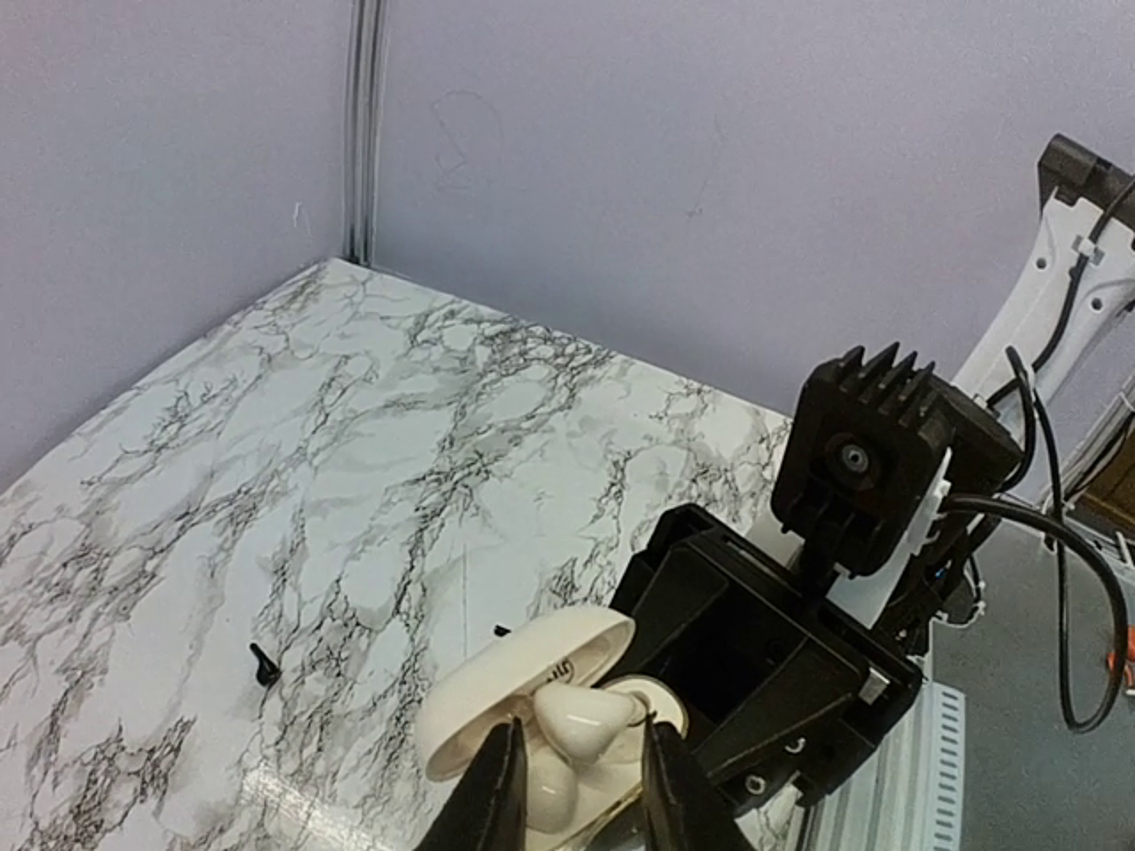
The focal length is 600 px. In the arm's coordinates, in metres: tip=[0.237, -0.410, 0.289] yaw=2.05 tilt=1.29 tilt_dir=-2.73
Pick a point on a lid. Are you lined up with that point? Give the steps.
Lid: pixel (570, 646)
Spot straight below the gripper: (578, 758)
Gap right in the image ≈ -0.003 m
Gap up in the image ≈ 0.020 m
Image right, in the arm's axes = (cos(yaw), sin(yaw)) = (cos(2.05), sin(2.05)) = (-0.461, 0.887)
Image up, in the arm's axes = (-sin(yaw), cos(yaw)) = (-0.887, -0.461)
Move = gap right × image right + gap up × image up = -0.003 × (-0.461, 0.887) + 0.020 × (-0.887, -0.461) = (-0.016, -0.012) m
Target = tip + move = (0.237, -0.410) + (-0.016, -0.012) = (0.221, -0.422) m
Length of the move = √((-0.016)² + (-0.012)²) = 0.02000 m
Lined up (within 0.02 m)? 0.02000 ≥ 0.02, so no
